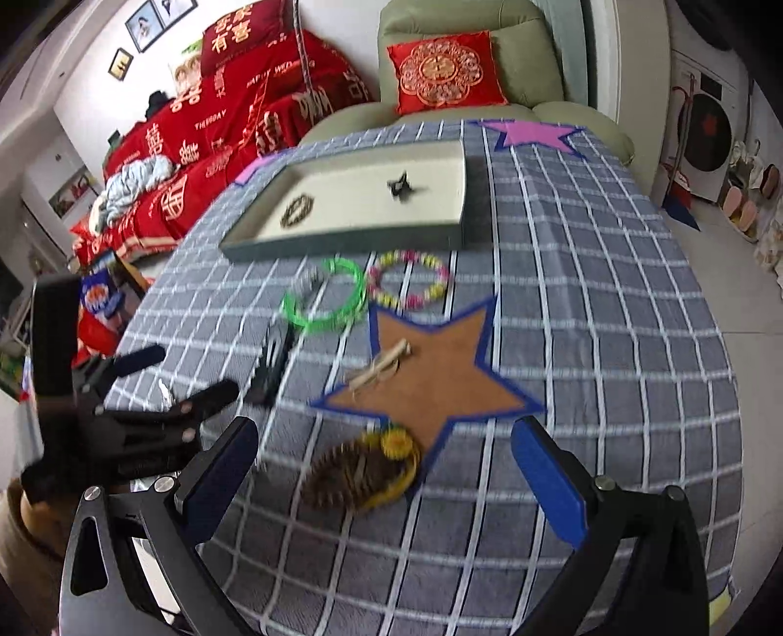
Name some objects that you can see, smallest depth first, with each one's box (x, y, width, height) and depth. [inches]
beige hair clip: [346, 339, 66, 54]; 8.6 in
yellow pink beaded bracelet: [367, 250, 83, 60]; 9.7 in
small black claw clip: [244, 319, 52, 89]; 10.1 in
green bracelet: [282, 258, 84, 74]; 10.7 in
small black claw clip: [387, 171, 27, 31]; 13.0 in
shallow rectangular tray: [219, 140, 247, 122]; 13.5 in
brown beaded bracelet: [280, 194, 34, 34]; 15.0 in

